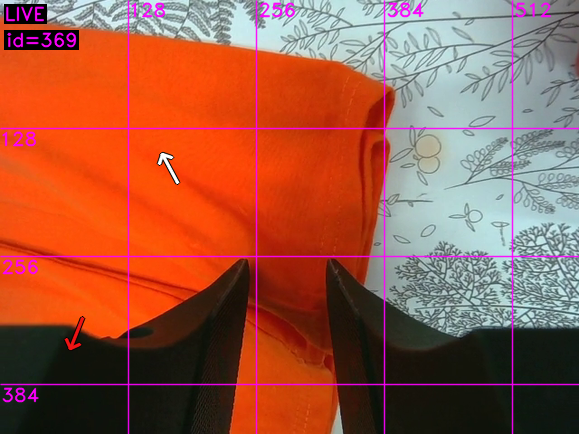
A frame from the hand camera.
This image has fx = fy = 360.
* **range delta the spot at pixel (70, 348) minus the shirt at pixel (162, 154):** -0.145 meters
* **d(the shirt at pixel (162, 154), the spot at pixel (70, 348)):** 0.158 meters
